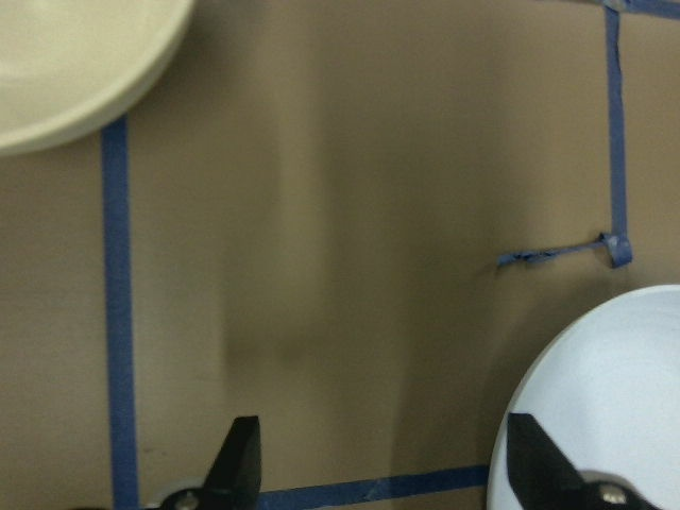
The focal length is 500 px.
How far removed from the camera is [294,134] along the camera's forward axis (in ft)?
0.73

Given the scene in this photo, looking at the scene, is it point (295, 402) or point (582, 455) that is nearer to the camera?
point (295, 402)

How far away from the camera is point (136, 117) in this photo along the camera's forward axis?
0.20 meters

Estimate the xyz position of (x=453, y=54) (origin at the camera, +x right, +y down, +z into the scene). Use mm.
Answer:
(49, -93, 233)

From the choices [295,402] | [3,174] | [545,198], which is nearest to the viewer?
[3,174]

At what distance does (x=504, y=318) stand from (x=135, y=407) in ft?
0.56

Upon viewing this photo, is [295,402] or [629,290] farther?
[629,290]

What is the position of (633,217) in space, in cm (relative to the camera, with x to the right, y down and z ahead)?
(14.8, -1.9, 25.8)

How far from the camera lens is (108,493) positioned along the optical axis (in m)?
0.21

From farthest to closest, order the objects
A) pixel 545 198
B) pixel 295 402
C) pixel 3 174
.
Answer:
pixel 545 198 → pixel 295 402 → pixel 3 174

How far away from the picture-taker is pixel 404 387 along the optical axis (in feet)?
0.78

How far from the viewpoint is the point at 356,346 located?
0.759 feet

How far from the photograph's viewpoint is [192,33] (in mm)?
206

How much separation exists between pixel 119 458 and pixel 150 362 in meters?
0.04

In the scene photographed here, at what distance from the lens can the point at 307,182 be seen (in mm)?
225

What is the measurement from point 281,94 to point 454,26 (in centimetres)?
8.8

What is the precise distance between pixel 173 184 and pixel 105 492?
131mm

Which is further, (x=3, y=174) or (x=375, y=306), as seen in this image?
(x=375, y=306)

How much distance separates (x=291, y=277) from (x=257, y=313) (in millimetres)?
22

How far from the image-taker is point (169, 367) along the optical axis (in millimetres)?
209

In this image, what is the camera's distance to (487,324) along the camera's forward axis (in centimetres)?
24.3

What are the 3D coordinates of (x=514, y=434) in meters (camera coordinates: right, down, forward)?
(0.047, 0.051, 0.139)

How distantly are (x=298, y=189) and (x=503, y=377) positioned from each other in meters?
0.14
